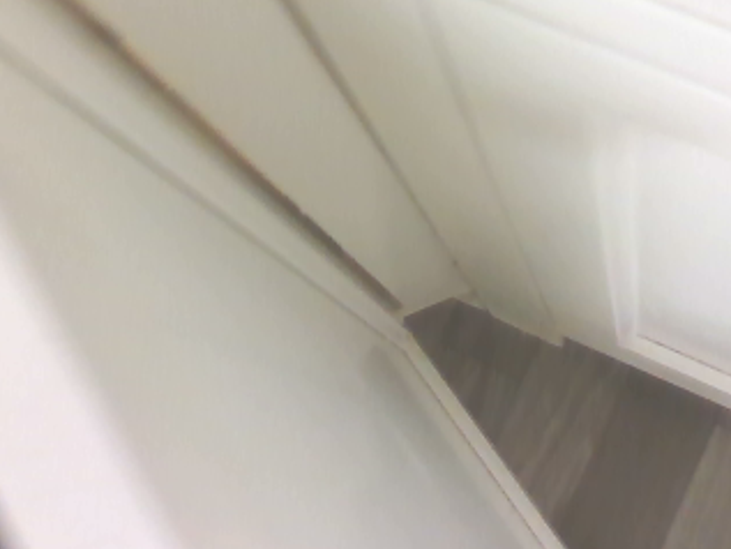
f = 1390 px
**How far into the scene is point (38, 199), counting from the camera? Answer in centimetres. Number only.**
30.8

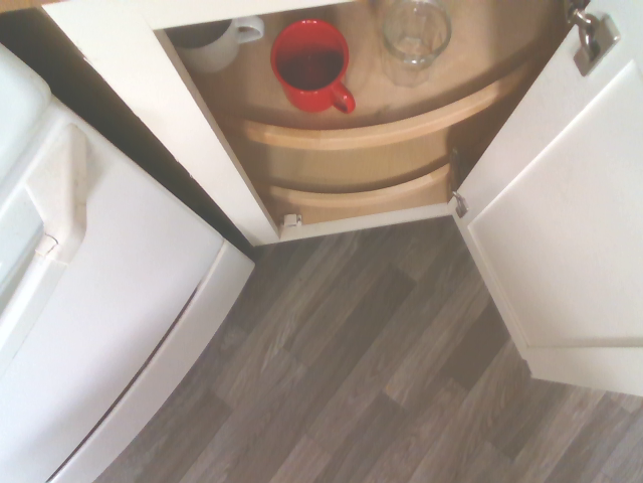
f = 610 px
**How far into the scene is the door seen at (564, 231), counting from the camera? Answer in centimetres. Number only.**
67.6

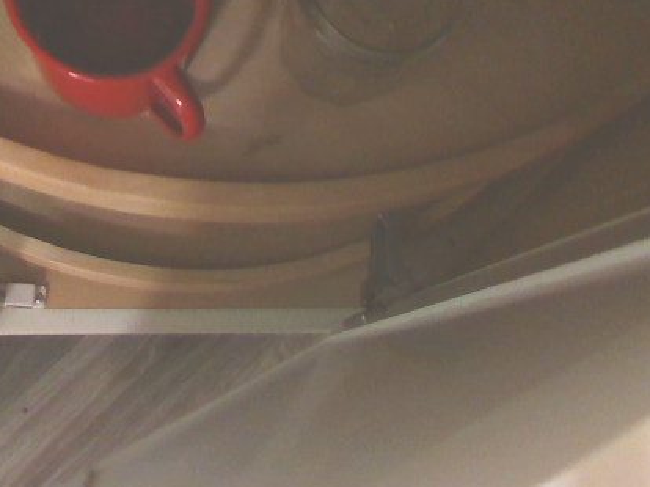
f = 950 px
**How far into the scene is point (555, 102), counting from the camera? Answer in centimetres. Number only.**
53.9

